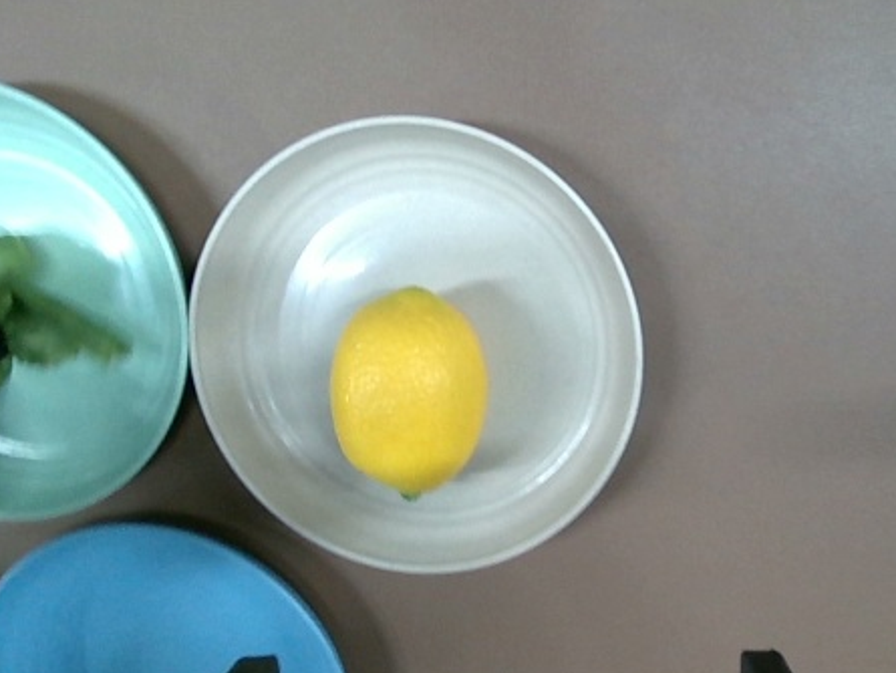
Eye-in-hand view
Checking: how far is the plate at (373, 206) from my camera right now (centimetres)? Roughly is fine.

33 cm

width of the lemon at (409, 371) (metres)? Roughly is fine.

0.06 m

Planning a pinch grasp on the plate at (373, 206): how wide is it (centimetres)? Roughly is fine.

19 cm

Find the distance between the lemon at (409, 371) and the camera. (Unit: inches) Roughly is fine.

11 in

